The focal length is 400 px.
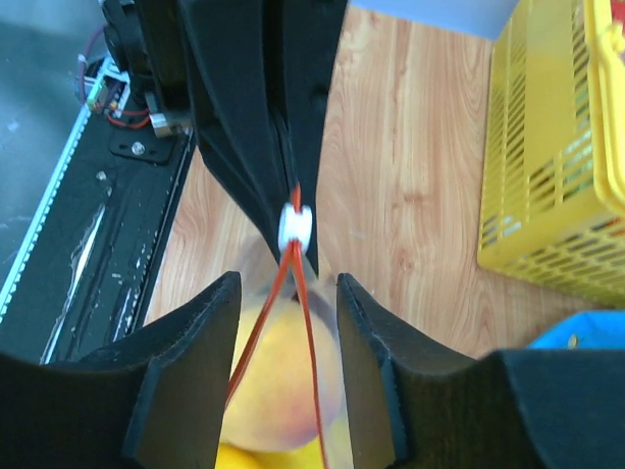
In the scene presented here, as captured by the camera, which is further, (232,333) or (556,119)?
(556,119)

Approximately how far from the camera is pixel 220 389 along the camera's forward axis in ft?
0.36

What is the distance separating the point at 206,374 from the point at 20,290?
0.40m

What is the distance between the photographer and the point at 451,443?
4.5 centimetres

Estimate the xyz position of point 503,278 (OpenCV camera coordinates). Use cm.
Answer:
(23.6, 5.5, 49.4)

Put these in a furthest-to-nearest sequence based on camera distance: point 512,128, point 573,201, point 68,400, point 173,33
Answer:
1. point 512,128
2. point 573,201
3. point 173,33
4. point 68,400

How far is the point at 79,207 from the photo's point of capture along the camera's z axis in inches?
16.82

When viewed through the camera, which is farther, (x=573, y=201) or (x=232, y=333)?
(x=573, y=201)

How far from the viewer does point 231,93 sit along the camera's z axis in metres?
0.12

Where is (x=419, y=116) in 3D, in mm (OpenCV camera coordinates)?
(152, -168, 565)

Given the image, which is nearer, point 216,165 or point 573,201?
point 216,165

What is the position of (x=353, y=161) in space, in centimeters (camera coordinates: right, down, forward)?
(5.3, -9.5, 51.7)

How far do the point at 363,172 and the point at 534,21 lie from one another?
11.08 inches

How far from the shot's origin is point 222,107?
12.7cm

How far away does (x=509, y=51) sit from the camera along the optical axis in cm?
55.8

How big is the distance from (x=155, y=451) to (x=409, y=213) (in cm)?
46.5

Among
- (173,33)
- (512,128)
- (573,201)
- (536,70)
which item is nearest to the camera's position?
(173,33)

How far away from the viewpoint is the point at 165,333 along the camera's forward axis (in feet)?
0.28

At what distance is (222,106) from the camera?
12.7 centimetres

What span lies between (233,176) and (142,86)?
334mm

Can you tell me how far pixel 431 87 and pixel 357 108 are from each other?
0.426 ft

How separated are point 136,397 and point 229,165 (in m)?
0.13

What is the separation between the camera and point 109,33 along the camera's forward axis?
36.4 centimetres
